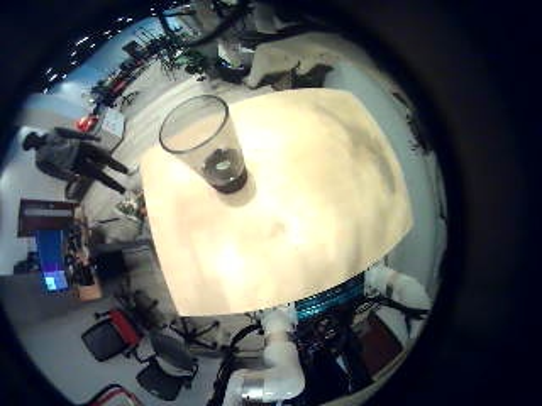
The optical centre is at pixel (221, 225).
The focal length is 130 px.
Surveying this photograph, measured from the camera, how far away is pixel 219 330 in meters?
1.208

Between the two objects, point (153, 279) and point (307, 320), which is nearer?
point (307, 320)

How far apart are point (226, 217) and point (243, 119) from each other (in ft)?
1.230

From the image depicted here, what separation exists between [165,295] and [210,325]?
2.161ft

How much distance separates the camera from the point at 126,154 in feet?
5.185

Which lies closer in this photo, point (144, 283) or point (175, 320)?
point (175, 320)

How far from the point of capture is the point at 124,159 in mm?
1586

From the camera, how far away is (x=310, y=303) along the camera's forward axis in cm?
36.5

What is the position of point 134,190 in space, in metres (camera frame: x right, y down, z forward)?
(-1.154, -0.466, 1.459)

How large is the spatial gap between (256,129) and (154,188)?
1.487ft

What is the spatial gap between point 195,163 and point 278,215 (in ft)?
0.906

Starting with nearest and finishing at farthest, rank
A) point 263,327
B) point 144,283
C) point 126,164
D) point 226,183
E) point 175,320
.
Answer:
point 226,183
point 263,327
point 175,320
point 144,283
point 126,164

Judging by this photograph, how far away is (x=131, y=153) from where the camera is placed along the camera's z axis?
1.540 metres

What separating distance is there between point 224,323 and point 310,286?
4.230 ft

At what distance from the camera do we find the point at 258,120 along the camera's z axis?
0.363 meters

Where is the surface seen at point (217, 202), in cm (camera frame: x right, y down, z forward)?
(-1.1, -7.5, 40.6)

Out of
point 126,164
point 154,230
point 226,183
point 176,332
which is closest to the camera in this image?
point 226,183

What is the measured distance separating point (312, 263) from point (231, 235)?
26.7 centimetres

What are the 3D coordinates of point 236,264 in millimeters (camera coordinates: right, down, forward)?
(48, 126, 389)

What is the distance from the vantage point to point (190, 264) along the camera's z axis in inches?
17.12

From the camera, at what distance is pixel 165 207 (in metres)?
0.465

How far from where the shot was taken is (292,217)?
0.342 meters

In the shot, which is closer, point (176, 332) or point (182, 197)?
point (182, 197)
